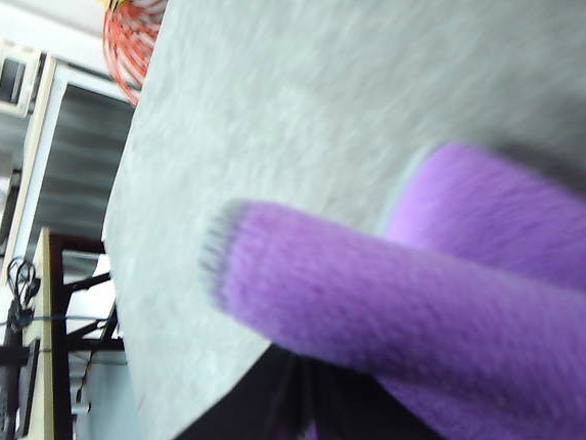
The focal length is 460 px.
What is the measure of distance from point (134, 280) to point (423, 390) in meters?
0.421

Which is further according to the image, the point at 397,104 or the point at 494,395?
the point at 397,104

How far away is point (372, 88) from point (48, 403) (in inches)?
33.15

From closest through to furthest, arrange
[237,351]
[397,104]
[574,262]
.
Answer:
1. [574,262]
2. [397,104]
3. [237,351]

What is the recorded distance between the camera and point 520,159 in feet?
0.474

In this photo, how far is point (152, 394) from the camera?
38.0 cm

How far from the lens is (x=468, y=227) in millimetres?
130

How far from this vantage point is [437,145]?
0.174 metres

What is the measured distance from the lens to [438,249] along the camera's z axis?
0.444 feet

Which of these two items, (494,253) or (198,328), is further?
(198,328)

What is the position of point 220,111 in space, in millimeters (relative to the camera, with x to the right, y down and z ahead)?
(-55, -83, 356)

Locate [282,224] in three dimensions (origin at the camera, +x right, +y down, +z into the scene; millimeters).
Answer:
(-2, 1, 93)

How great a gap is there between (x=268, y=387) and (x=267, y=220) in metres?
0.032

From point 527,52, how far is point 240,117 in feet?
0.683

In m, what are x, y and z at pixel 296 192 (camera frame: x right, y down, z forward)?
(0.002, -0.015, 0.249)

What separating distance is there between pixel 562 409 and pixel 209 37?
0.388m

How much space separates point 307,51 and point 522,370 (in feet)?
0.715

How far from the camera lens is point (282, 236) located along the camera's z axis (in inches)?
3.57

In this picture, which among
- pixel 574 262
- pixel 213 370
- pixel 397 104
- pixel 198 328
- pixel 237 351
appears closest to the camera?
pixel 574 262

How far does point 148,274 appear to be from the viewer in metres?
0.436

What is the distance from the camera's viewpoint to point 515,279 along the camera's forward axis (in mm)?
99

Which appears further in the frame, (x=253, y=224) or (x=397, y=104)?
(x=397, y=104)

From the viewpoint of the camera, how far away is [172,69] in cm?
47.5
